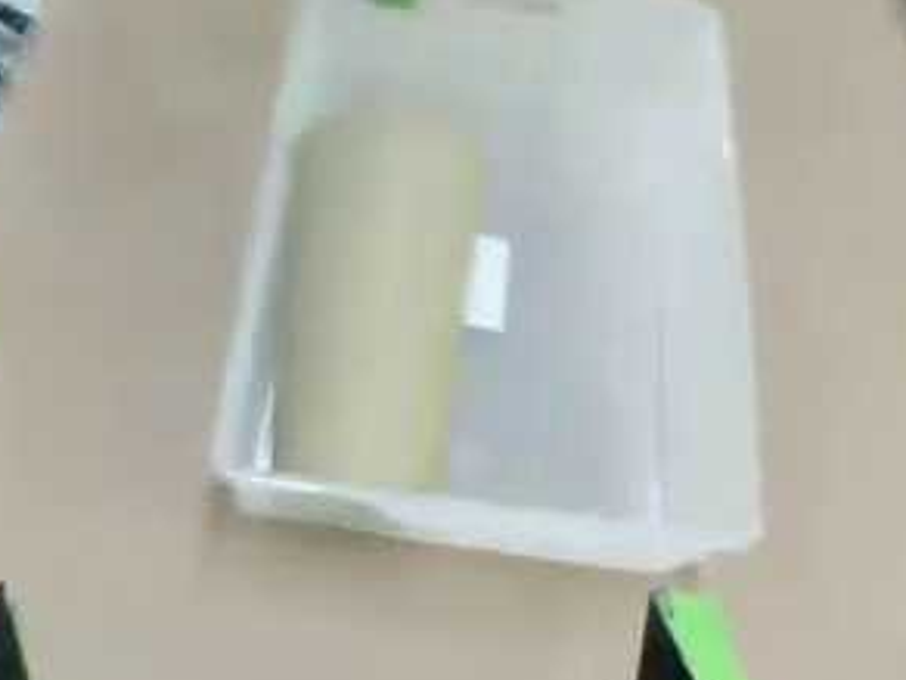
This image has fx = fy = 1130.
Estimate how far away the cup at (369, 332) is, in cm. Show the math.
Real span: about 14.7 cm
Edges: (348, 481), (399, 122)
Apparent span = sqrt((399 - 348)^2 + (481 - 122)^2) = 363 px
Distance = focal length * real span / apparent span = 1130 * 14.7 / 363 = 45.8 cm
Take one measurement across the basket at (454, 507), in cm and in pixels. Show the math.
Real span: about 25.4 cm
Edges: (231, 211), (750, 286)
Apparent span = sqrt((750 - 231)^2 + (286 - 211)^2) = 524 px
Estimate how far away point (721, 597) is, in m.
0.470
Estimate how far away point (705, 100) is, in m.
0.541
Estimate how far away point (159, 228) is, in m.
0.547
